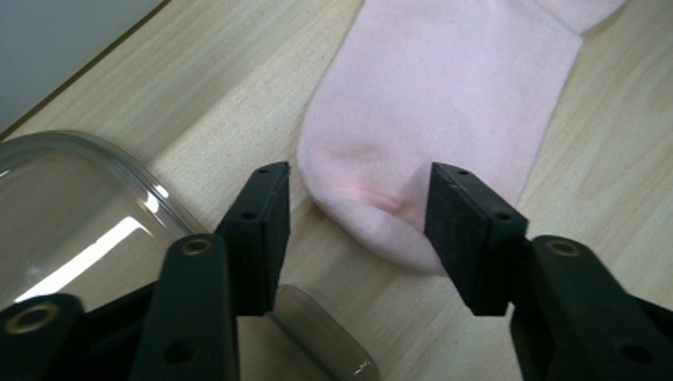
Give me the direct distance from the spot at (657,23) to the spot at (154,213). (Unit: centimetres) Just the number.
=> 21.0
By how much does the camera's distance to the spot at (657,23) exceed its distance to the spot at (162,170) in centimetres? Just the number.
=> 2.3
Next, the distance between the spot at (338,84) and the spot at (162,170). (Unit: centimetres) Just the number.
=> 7.0
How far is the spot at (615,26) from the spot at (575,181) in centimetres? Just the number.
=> 7.1
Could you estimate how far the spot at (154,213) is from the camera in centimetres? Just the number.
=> 11.5
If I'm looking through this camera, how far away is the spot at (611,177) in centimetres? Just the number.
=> 12.7
